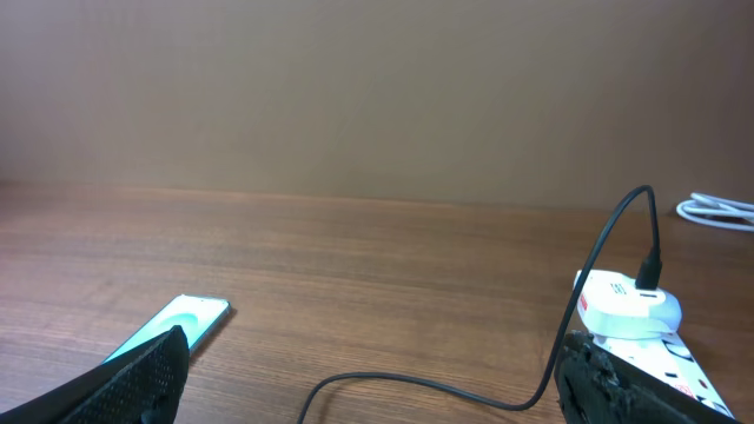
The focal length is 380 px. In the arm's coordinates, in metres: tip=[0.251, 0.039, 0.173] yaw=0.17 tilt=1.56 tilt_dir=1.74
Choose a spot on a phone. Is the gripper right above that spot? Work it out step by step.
Phone: at (194, 312)
Where the gripper would land: below the picture
Error right in the picture ≈ -0.188 m
Error up in the picture ≈ 0.236 m
Picture right, in the arm's axes = (cos(yaw), sin(yaw)) = (cos(0.17), sin(0.17)) = (0.986, 0.169)
Picture up, in the arm's axes = (-sin(yaw), cos(yaw)) = (-0.169, 0.986)
Move = error right × picture right + error up × picture up = -0.188 × (0.986, 0.169) + 0.236 × (-0.169, 0.986) = (-0.225, 0.201) m
New position = tip + move = (0.251, 0.039) + (-0.225, 0.201) = (0.026, 0.240) m
Distance to move = √((-0.225)² + 0.201²) = 0.302 m
Lined up (within 0.02 m)? 0.302 ≥ 0.02, so no
